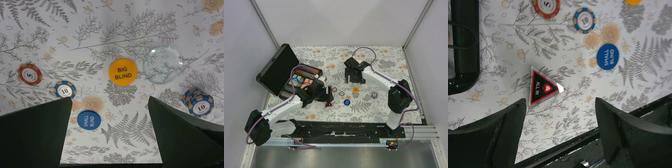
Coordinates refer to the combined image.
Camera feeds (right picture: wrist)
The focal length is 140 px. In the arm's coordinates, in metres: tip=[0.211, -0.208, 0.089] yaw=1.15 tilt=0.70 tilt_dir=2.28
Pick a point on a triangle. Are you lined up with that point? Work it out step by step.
Triangle: at (542, 86)
Spot straight below the gripper: (544, 85)
Error right in the picture ≈ -0.005 m
Error up in the picture ≈ -0.001 m
Picture right, in the arm's axes = (cos(yaw), sin(yaw)) = (cos(1.15), sin(1.15)) = (0.408, 0.913)
Picture up, in the arm's axes = (-sin(yaw), cos(yaw)) = (-0.913, 0.408)
Move = error right × picture right + error up × picture up = -0.005 × (0.408, 0.913) + (-0.001) × (-0.913, 0.408) = (-0.001, -0.005) m
Target = tip + move = (0.211, -0.208) + (-0.001, -0.005) = (0.210, -0.213) m
Distance to move = √((-0.001)² + (-0.005)²) = 0.005 m
Lined up (within 0.02 m)? 0.005 < 0.02, so yes
